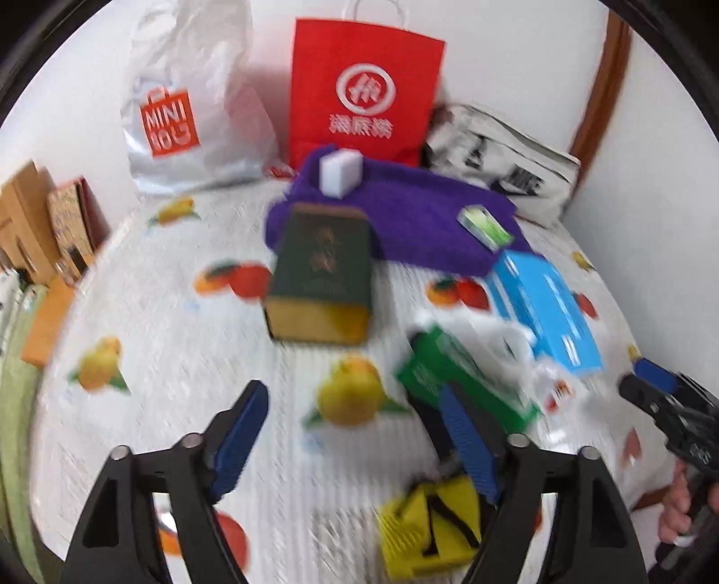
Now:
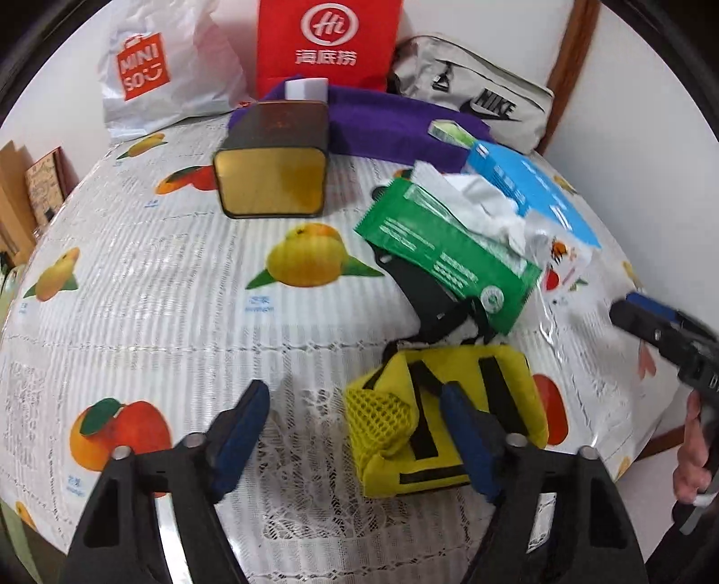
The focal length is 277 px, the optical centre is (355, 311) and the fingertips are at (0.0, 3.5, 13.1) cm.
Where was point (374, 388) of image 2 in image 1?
[401, 517]
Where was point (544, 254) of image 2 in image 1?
[548, 390]
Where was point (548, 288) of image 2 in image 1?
[549, 411]
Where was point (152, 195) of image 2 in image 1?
[192, 292]
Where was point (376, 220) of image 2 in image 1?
[411, 368]
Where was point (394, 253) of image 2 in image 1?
[423, 398]
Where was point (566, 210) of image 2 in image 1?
[578, 337]
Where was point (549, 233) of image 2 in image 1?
[555, 374]
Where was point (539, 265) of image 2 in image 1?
[542, 403]
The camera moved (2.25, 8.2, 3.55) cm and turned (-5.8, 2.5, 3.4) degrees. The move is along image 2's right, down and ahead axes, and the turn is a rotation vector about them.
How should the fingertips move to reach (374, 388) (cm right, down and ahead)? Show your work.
In image 1: (401, 517)
Lens distortion: too large to triangulate
Estimated depth ≈ 12.0 cm
Right of the camera = (x − centre x) × depth / focal length = (374 − 355) × 12.0 / 277 = 0.8 cm
Down from the camera = (y − centre y) × depth / focal length = (388 − 311) × 12.0 / 277 = 3.3 cm
From the fingertips = (right, down, depth) − fingertips = (0.8, 3.3, 12.0) − (0.0, 3.5, 13.1) = (0.8, -0.2, -1.1) cm
Would closing now pinch that exact spot? yes
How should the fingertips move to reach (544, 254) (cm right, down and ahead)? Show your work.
In image 1: (548, 390)
Lens distortion: too large to triangulate
Estimated depth ≈ 17.0 cm
Right of the camera ≈ 14.4 cm
Down from the camera ≈ -4.3 cm
From the fingertips = (right, down, depth) − fingertips = (14.4, -4.3, 17.0) − (0.0, 3.5, 13.1) = (14.4, -7.8, 3.9) cm
Would closing now pinch that exact spot? no
